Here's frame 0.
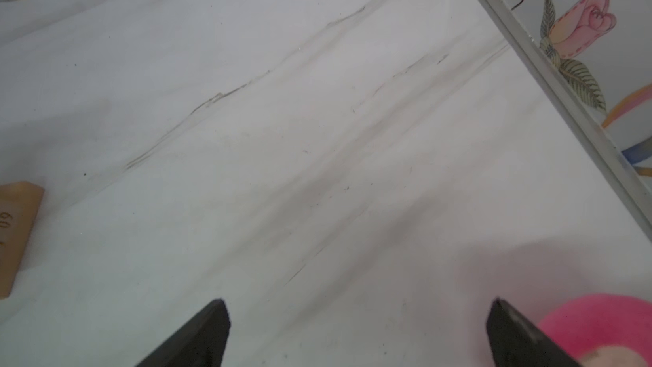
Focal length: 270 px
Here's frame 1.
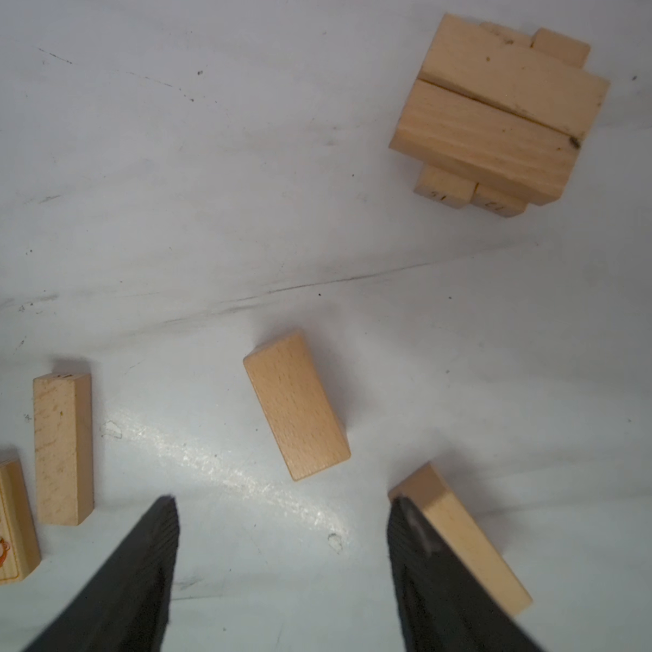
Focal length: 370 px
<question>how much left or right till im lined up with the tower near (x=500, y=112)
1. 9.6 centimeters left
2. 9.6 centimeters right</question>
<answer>2</answer>
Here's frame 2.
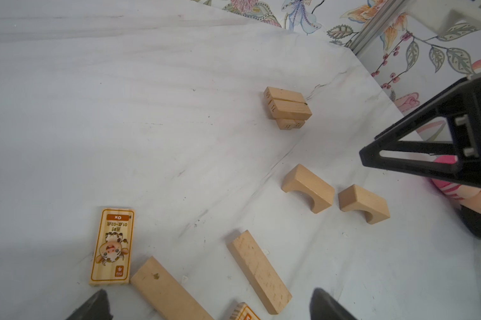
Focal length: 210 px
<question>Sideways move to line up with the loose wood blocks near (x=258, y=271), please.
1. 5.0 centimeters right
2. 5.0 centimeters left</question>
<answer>1</answer>
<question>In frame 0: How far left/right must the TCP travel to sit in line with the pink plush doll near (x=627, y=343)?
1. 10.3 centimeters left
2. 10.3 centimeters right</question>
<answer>2</answer>
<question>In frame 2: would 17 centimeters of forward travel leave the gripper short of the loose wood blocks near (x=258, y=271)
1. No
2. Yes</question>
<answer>1</answer>
